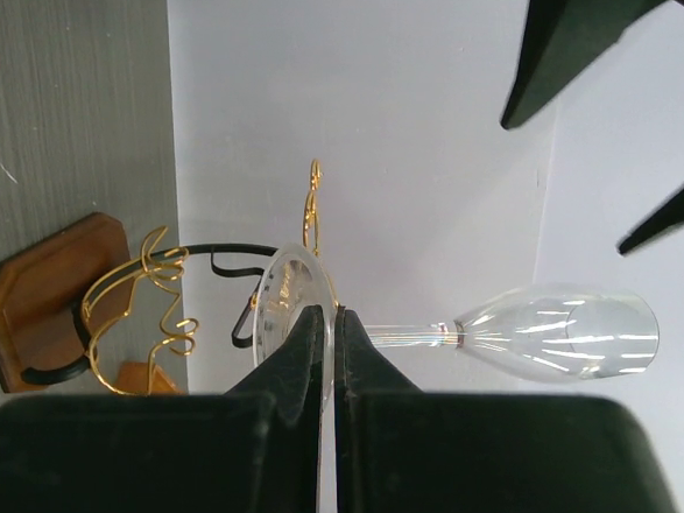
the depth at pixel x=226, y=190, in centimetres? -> 75.3 centimetres
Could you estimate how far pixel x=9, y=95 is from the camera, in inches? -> 15.8 inches
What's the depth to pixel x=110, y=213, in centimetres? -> 55.8 centimetres
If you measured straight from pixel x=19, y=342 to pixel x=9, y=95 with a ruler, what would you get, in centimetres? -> 22.2 centimetres
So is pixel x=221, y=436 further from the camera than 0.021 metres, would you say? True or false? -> true
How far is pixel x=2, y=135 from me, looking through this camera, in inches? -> 15.6 inches
